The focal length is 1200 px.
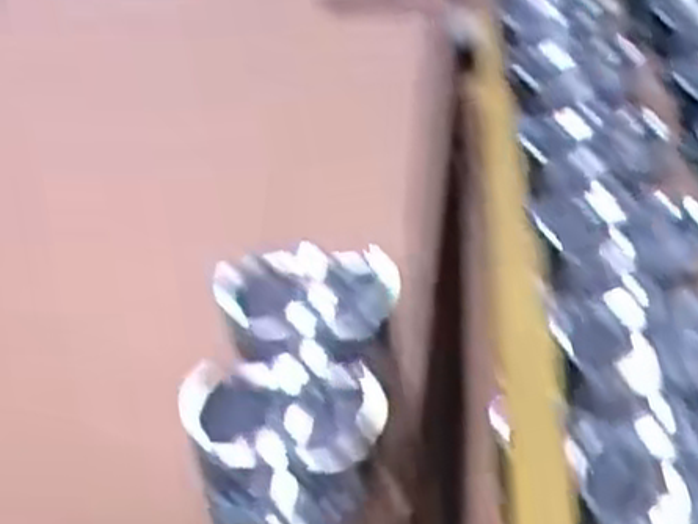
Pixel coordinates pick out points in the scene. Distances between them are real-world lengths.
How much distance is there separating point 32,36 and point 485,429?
57.9 cm

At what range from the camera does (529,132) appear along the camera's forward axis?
681 millimetres

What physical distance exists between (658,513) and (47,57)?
731mm

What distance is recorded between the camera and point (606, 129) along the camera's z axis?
703mm

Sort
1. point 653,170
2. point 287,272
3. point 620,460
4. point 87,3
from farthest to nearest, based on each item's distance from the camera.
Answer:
point 87,3
point 653,170
point 287,272
point 620,460

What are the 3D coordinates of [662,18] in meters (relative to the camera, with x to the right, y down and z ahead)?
(0.225, -0.175, 0.854)

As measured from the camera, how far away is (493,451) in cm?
60.1

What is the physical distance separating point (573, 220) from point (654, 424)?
170 mm

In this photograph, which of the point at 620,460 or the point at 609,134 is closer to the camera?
the point at 620,460

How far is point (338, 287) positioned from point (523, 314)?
152mm

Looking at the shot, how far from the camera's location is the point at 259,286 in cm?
57.3

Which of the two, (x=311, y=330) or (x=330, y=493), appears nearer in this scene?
(x=330, y=493)

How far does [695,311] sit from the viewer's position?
55.2cm

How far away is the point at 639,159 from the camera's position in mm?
703

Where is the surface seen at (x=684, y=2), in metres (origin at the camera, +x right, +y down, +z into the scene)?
(0.239, -0.185, 0.849)

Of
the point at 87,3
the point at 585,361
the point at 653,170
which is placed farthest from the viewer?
the point at 87,3

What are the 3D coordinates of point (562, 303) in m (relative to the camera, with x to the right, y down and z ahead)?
(0.104, 0.020, 0.581)

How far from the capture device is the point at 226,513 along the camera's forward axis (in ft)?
1.702

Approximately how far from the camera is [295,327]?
0.560 m

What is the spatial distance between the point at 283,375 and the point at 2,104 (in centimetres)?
61.9

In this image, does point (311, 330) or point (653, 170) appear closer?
point (311, 330)

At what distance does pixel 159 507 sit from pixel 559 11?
435 mm

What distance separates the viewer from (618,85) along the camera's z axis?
777mm
